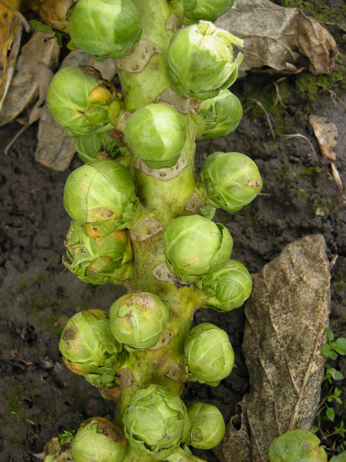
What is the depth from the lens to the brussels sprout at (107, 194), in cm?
27.0
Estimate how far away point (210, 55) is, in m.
0.208
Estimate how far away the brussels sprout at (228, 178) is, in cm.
28.5
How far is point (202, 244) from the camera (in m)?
0.247
